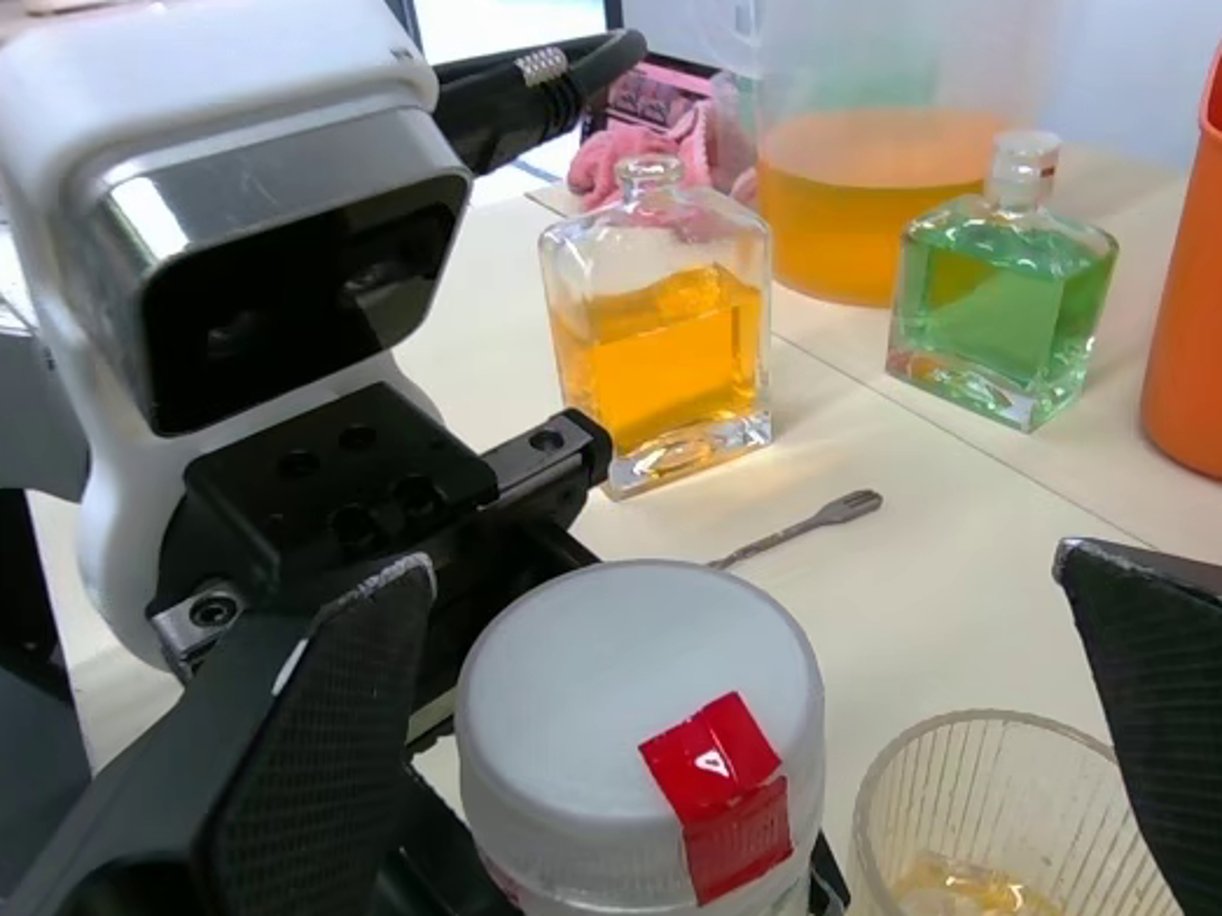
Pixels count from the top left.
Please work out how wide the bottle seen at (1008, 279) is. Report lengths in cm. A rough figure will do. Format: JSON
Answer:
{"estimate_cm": 10}
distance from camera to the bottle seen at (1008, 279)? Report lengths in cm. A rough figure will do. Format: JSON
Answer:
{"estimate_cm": 42}
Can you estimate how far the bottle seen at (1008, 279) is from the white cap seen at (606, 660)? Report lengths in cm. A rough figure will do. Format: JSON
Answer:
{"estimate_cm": 38}
